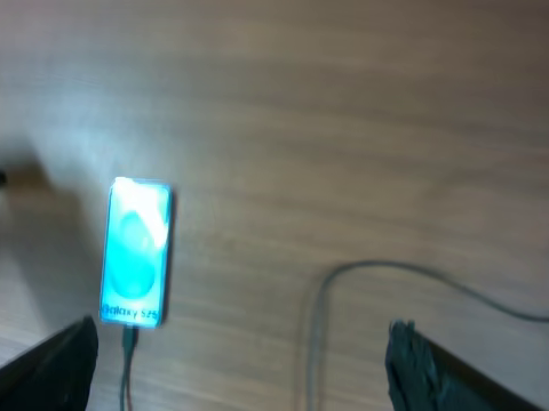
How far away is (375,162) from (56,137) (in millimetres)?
355

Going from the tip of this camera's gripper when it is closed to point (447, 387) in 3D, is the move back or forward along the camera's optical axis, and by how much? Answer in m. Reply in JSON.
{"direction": "back", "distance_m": 0.024}

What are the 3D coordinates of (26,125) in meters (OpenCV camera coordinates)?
(-0.292, -0.095, 0.411)

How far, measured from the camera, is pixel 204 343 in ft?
1.23

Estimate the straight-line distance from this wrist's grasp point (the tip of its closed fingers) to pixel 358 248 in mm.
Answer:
293

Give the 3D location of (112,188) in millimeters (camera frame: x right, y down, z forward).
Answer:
(-176, -18, 390)

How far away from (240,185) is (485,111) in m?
0.25

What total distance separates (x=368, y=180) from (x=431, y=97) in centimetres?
10.5

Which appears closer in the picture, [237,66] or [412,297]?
[412,297]

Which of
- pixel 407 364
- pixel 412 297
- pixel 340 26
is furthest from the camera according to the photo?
pixel 340 26

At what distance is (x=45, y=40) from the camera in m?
0.42

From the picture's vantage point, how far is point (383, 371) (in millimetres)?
361

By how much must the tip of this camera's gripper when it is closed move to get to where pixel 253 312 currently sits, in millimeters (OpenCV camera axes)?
(-13, 73, 279)

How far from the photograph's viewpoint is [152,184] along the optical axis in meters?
0.39

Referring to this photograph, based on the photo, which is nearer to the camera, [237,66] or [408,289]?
[408,289]

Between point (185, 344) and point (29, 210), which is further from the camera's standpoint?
point (29, 210)

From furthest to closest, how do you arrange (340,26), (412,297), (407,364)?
(340,26), (412,297), (407,364)

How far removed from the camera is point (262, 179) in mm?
386

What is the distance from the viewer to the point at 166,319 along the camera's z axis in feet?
1.24

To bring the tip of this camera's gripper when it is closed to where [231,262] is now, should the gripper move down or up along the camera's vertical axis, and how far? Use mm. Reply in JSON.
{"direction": "down", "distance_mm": 24}

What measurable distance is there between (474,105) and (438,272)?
0.550 ft

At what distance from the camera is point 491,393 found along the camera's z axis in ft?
0.21

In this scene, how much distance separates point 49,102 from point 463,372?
479mm

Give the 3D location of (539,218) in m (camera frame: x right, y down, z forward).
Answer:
(0.246, 0.012, 0.366)

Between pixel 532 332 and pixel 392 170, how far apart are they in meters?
0.19

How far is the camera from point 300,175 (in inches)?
15.13

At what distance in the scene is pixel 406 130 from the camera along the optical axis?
15.04 inches
